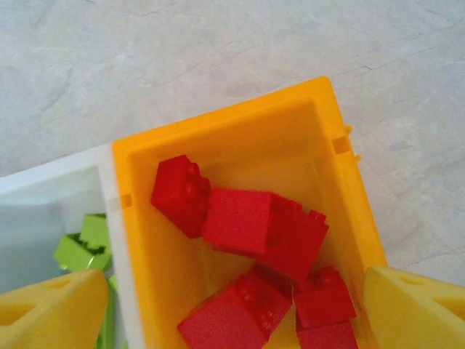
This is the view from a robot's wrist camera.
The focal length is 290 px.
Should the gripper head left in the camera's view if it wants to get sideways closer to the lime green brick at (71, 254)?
yes
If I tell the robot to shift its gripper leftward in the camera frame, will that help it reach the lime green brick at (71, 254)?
yes
